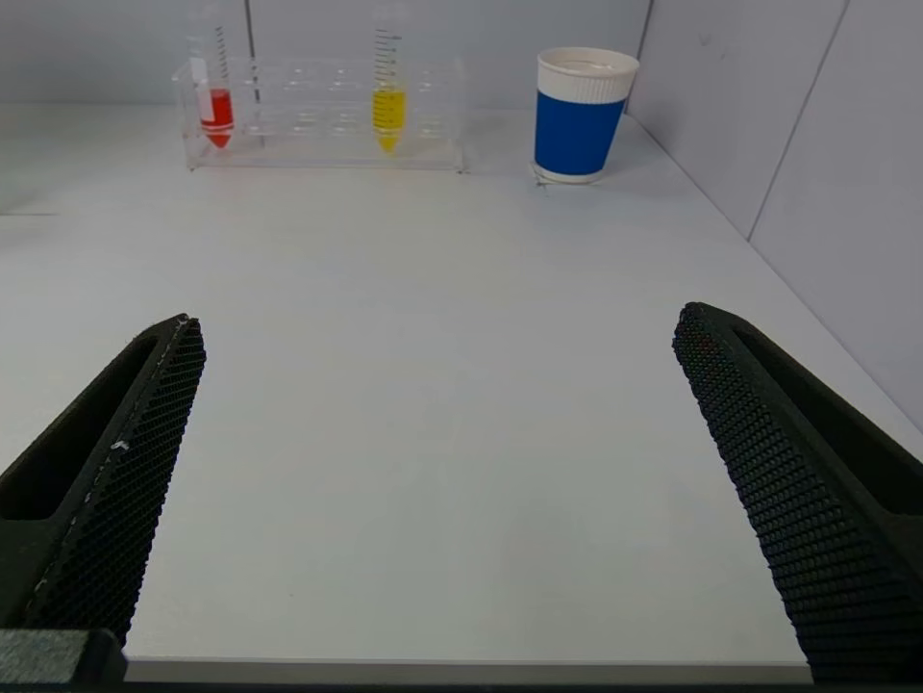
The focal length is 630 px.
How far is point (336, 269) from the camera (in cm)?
41.4
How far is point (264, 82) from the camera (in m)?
0.661
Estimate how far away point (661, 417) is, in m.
0.308
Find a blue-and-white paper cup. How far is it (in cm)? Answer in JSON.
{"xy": [585, 78], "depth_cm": 46.0}
